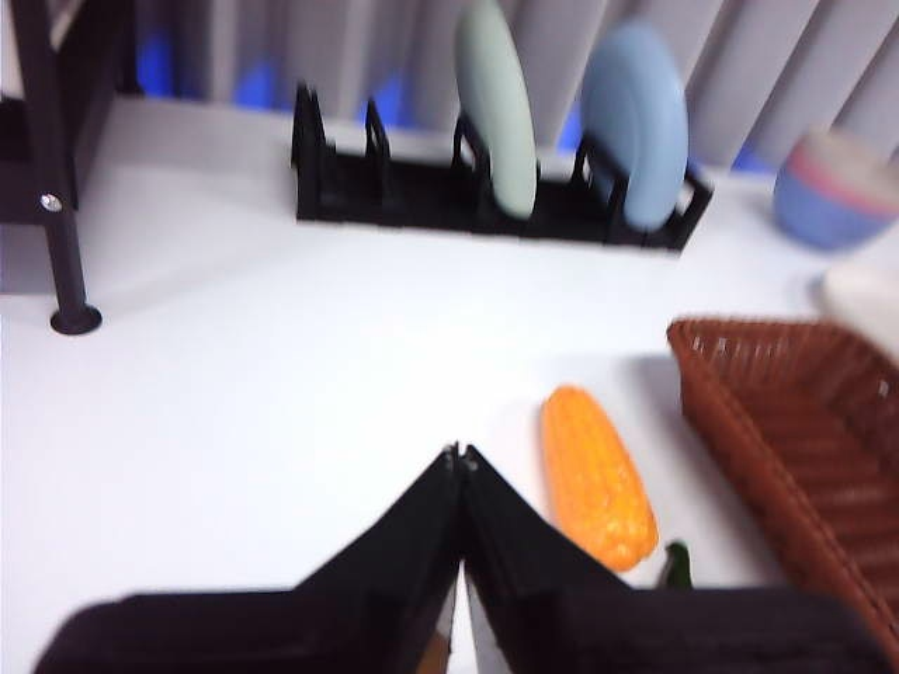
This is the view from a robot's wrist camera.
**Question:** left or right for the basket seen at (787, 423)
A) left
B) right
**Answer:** B

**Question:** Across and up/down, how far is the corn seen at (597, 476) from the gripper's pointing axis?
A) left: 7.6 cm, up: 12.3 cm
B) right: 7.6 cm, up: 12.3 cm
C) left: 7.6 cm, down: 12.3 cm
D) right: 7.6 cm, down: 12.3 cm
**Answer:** D

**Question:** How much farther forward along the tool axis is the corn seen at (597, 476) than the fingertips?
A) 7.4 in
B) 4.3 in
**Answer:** A

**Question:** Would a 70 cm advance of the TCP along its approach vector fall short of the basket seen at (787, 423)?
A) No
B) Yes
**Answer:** A

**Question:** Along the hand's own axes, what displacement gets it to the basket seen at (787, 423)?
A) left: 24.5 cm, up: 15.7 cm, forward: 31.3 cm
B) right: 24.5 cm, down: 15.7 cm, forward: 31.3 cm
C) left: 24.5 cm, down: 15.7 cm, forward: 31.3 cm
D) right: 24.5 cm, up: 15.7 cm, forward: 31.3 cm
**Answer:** B

